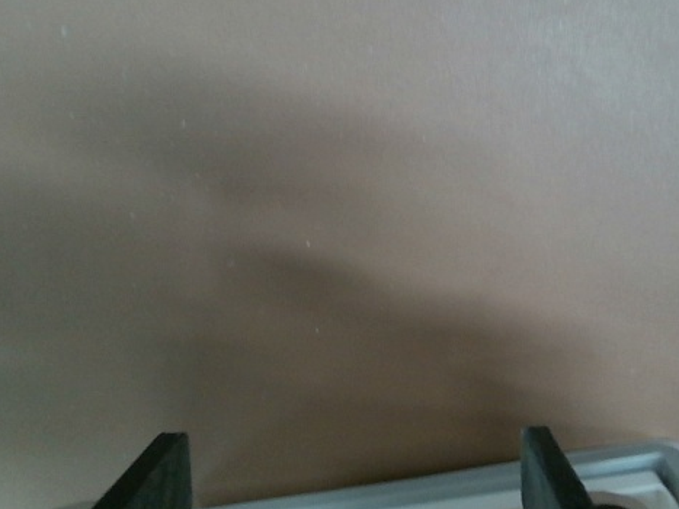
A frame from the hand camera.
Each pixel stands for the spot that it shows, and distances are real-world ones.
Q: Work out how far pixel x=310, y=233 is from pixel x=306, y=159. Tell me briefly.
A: Just about 1.4 inches.
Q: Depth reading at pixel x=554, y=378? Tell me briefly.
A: About 10.9 inches.
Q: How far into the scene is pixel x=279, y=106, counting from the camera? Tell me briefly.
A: Looks like 9.9 inches.
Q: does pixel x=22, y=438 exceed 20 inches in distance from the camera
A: No.
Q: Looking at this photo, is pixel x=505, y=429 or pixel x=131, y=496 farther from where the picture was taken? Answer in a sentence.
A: Pixel x=505, y=429 sits farther back.
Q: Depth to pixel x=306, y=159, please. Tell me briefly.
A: About 10.1 inches.
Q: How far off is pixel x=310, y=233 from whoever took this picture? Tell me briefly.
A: Roughly 10.6 inches.
